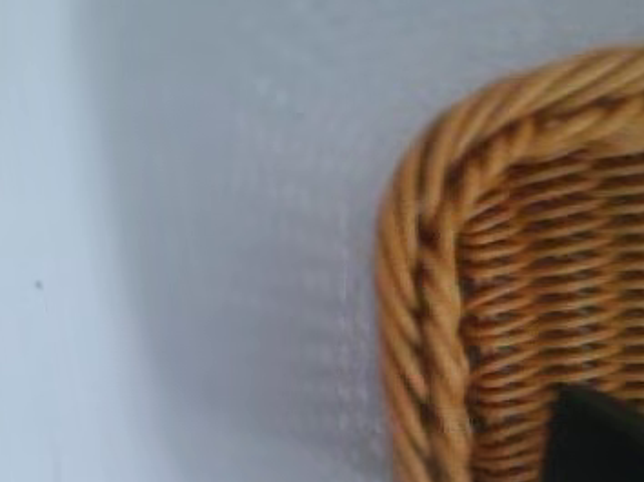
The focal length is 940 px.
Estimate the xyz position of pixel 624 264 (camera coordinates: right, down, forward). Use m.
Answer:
(0.085, 0.007, 0.276)

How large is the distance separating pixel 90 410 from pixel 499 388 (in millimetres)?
120

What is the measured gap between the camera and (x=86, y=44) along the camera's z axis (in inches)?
9.85

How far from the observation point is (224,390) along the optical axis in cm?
28.0

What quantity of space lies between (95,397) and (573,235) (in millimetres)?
145

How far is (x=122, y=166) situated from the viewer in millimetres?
259

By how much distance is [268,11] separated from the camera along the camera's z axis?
10.15 inches

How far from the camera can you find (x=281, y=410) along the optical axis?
0.934ft

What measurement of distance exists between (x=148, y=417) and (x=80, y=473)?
0.027 m

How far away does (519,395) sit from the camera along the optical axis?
10.97 inches

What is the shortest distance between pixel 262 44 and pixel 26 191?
0.077 metres

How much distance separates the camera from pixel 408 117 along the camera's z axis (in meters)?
0.272

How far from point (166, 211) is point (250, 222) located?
0.95 inches

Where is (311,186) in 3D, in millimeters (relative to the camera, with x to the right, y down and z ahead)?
(-3, -16, 271)

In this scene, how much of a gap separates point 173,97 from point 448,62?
0.078 metres

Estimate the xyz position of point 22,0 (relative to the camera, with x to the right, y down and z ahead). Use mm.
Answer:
(-79, -64, 245)

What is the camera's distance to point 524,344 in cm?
27.5

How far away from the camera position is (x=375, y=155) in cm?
27.2
